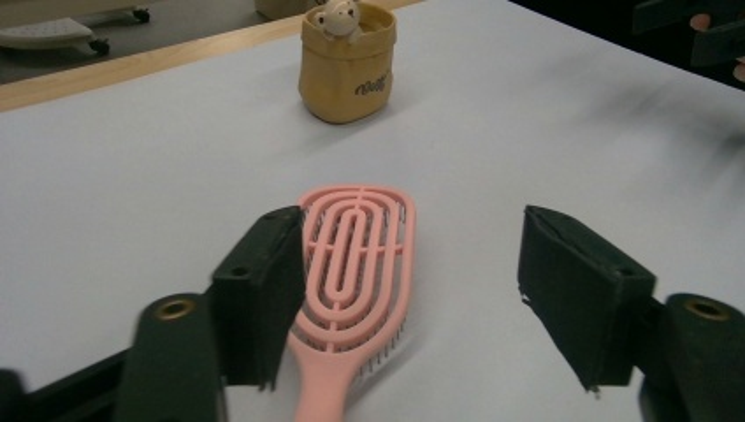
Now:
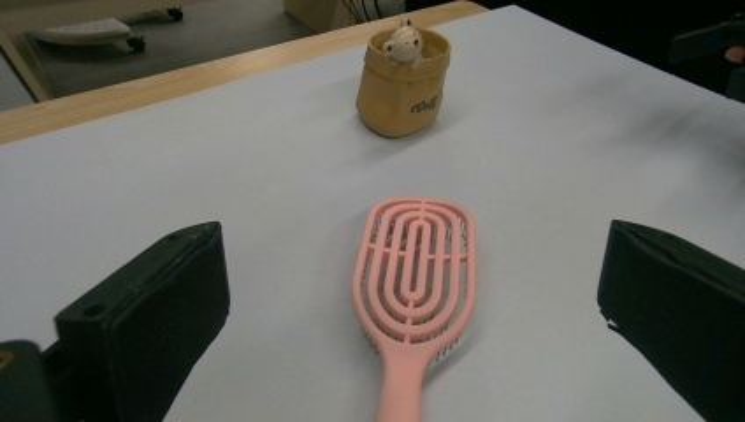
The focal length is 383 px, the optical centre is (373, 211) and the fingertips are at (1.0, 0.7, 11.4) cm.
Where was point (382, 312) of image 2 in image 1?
[302, 317]
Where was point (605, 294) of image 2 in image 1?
[521, 271]
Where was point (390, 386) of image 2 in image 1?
[306, 406]
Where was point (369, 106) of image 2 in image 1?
[311, 89]
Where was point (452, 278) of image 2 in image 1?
[385, 273]
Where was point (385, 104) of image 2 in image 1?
[326, 86]
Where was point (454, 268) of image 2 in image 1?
[387, 261]
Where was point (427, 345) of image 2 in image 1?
[353, 353]
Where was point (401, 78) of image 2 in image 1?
[340, 55]
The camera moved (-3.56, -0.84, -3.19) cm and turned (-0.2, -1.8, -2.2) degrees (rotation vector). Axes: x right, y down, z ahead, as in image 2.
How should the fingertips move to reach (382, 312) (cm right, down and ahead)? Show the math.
Same point in image 1: (302, 317)
Lens distortion: small
Without the rotation = (302, 317) rotated by (0.2, 1.8, 2.2) degrees = (310, 312)
Shift in x = 310 - 382 = -72 px
Pixels from centre = 310 - 373 = -63 px
Depth = (focal length * move right - pixels from centre * move ahead) / shift = (383 * (-3.56) - (-63) * (-3.19)) / (-72) = (-1363.48 - 200.97) / (-72) = -1564.45 / (-72) = 21.7 cm
Right of the camera = (x - centre x) * depth / focal length = (382 - 373) * 21.7 / 383 = 0.5 cm
Down from the camera = (y - centre y) * depth / focal length = (312 - 211) * 21.7 / 383 = 5.7 cm
Offset = (right, down, depth) - fingertips = (0.5, 5.7, 21.7) - (1.0, 0.7, 11.4) = (-0.5, 5.0, 10.3) cm
Is that point where the fingertips would close? no
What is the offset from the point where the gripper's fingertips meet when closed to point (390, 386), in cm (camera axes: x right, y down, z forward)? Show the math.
Same point in image 1: (306, 406)
Lens distortion: small
Without the rotation = (306, 406) rotated by (0.2, 1.8, 2.2) degrees = (311, 401)
Shift in x = 311 - 390 = -79 px
Pixels from centre = 311 - 373 = -62 px
Depth = (focal length * move right - pixels from centre * move ahead) / shift = (383 * (-3.56) - (-62) * (-3.19)) / (-79) = (-1363.48 - 197.78) / (-79) = -1561.26 / (-79) = 19.8 cm
Right of the camera = (x - centre x) * depth / focal length = (390 - 373) * 19.8 / 383 = 0.9 cm
Down from the camera = (y - centre y) * depth / focal length = (386 - 211) * 19.8 / 383 = 9.0 cm
Offset = (right, down, depth) - fingertips = (0.9, 9.0, 19.8) - (1.0, 0.7, 11.4) = (-0.1, 8.3, 8.4) cm
Is that point where the fingertips would close? no
